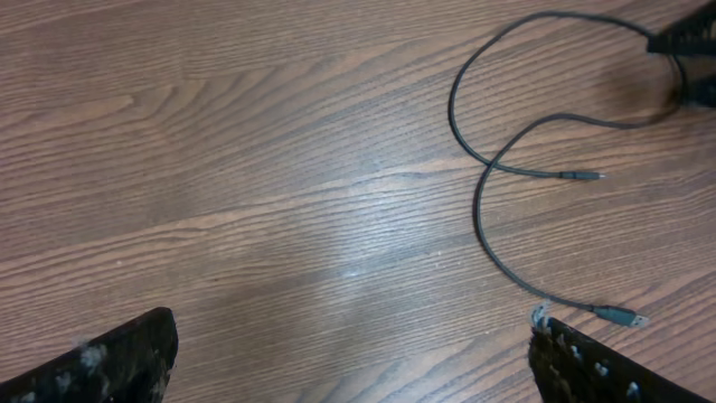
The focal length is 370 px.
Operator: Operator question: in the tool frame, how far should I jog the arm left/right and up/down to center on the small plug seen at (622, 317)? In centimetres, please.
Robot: right: 23.7 cm, then down: 16.4 cm
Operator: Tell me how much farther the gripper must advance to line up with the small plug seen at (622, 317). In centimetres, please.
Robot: 17.5 cm
